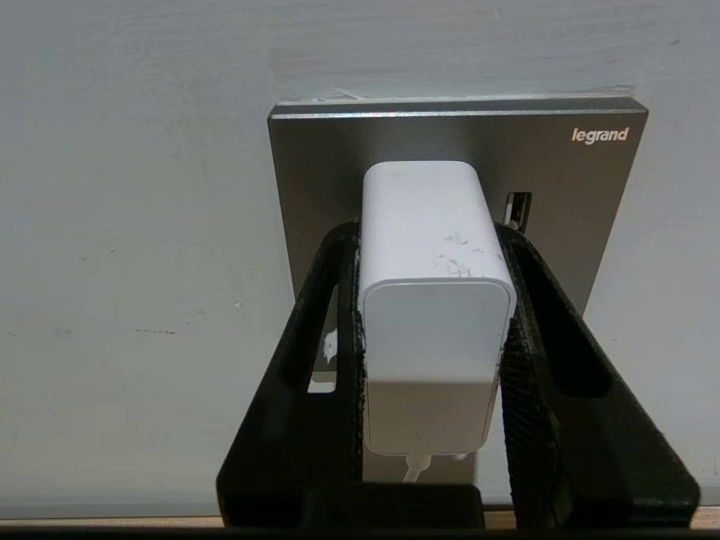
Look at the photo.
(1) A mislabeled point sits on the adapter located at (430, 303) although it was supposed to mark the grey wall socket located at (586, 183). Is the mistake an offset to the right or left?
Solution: left
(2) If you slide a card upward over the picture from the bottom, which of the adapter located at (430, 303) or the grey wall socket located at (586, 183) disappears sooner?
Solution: the adapter
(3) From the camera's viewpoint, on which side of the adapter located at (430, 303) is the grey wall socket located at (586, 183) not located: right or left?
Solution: left
